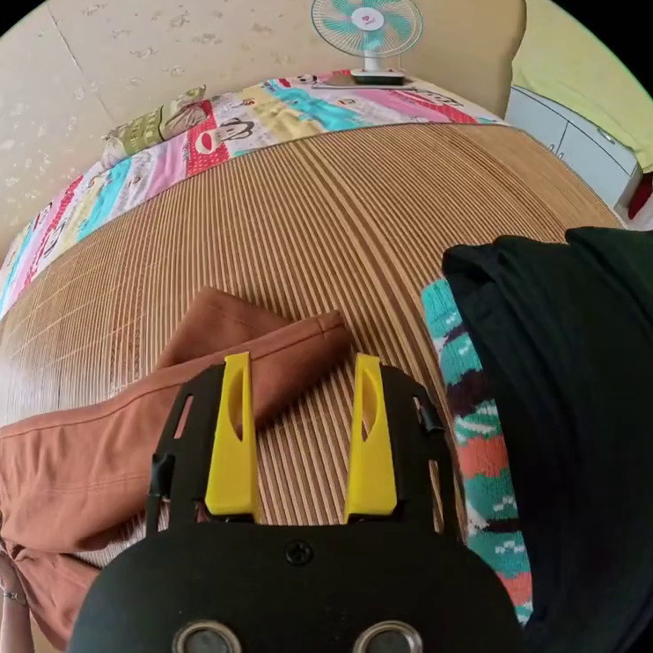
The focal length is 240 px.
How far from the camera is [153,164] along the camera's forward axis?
1.806 ft

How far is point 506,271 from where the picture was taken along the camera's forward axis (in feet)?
0.454

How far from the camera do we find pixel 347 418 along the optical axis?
0.204 meters

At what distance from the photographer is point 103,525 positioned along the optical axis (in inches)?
5.27

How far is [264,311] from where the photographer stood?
0.804 ft

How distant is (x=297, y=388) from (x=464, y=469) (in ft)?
0.489

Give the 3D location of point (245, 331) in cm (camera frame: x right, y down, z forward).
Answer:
(-7.8, 0.3, 22.9)

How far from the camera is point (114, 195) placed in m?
0.494

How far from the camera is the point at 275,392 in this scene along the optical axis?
0.187 m

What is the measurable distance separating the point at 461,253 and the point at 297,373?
0.548 feet

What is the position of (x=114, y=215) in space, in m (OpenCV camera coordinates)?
(-0.498, -0.299, 0.430)

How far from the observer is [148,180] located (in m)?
0.492

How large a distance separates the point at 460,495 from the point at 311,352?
0.182m

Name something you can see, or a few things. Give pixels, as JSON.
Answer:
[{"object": "fan", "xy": [366, 19]}, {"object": "black garment", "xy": [606, 459]}, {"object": "patterned sweater", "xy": [483, 451]}, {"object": "pant legs", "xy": [140, 442]}]
